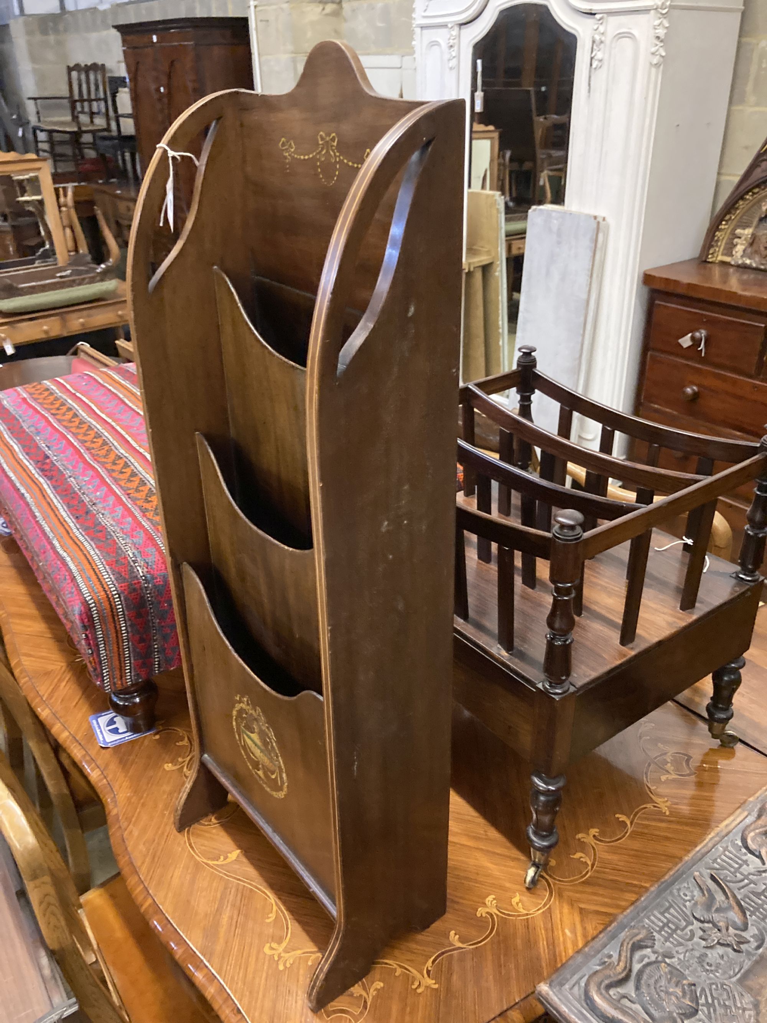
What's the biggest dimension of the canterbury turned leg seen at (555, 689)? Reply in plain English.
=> I'd guess 0.44 meters.
